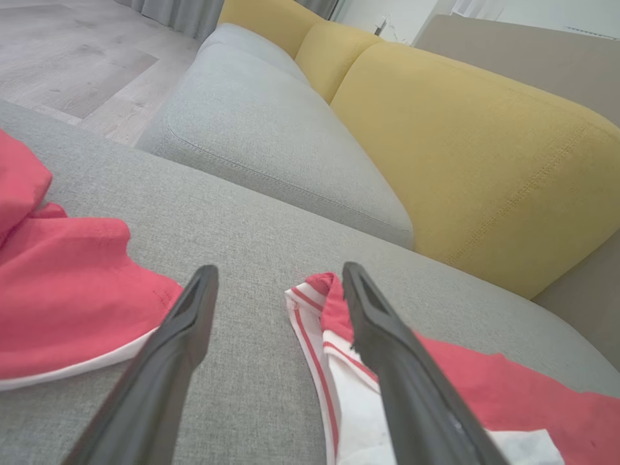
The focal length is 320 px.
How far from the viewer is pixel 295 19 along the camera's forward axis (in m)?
2.391

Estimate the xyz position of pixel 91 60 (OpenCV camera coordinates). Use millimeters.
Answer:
(-1032, -821, 1400)

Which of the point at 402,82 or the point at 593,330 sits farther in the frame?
the point at 402,82

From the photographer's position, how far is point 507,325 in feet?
1.323

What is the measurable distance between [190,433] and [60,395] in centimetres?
5.7

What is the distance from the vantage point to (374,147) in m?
1.030

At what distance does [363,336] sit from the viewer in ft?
0.276

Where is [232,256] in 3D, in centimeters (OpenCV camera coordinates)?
(-6.0, 1.8, 24.0)

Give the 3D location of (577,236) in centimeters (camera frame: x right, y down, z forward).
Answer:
(52.1, 0.9, 65.1)

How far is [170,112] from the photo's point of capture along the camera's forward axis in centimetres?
52.6

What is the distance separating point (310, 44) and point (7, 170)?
240.4 cm

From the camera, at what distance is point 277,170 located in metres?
0.538

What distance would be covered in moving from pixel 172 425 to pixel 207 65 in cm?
96.8

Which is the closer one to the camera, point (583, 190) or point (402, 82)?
point (583, 190)

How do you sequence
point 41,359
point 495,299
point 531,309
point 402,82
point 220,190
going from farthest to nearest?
1. point 402,82
2. point 531,309
3. point 495,299
4. point 220,190
5. point 41,359

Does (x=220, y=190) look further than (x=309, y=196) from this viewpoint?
No

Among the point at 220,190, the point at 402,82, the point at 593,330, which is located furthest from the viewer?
the point at 402,82

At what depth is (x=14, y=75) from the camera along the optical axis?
97.2 centimetres

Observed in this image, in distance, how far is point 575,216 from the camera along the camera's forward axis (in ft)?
2.018

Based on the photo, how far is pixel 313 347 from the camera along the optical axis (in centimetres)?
20.0

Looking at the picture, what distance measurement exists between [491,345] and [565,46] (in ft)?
3.413

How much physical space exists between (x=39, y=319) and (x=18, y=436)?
44 millimetres

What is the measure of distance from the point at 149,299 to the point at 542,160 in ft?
2.173
